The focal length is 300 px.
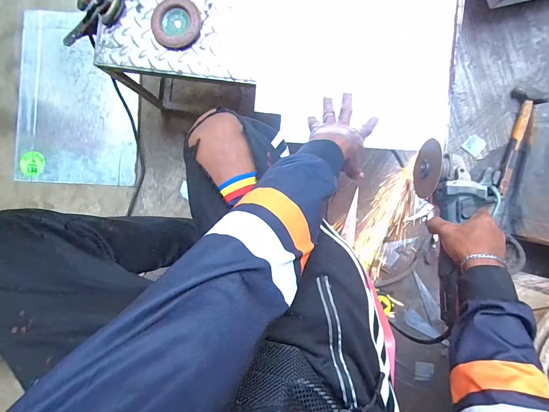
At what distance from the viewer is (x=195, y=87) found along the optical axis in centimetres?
82.5

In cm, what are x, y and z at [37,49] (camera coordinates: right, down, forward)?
(-68.6, -45.6, 86.6)

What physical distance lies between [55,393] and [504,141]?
1.016 m

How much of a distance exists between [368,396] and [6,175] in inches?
40.60

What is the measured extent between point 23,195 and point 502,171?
51.60 inches

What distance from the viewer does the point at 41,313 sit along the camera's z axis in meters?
0.372

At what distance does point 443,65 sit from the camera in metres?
0.526

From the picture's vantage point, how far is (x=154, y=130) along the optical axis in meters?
0.852

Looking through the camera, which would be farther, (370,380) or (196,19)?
(196,19)

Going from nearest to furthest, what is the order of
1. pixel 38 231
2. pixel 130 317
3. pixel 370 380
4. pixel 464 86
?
pixel 130 317, pixel 370 380, pixel 38 231, pixel 464 86

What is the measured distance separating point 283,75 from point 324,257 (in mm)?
366

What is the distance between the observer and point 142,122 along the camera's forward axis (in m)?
0.851

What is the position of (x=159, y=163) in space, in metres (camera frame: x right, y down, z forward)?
(-0.331, -0.125, 0.863)

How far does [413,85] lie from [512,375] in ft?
1.525

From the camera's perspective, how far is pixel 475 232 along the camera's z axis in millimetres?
412

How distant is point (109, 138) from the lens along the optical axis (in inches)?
34.24

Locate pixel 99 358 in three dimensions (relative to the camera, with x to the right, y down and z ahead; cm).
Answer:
(-8.9, 7.7, 15.8)

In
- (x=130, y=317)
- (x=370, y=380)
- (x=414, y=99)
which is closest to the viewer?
(x=130, y=317)

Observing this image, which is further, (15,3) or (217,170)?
(15,3)

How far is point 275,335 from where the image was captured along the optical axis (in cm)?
30.9

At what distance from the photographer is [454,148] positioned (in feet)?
2.681

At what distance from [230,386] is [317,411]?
0.151 meters
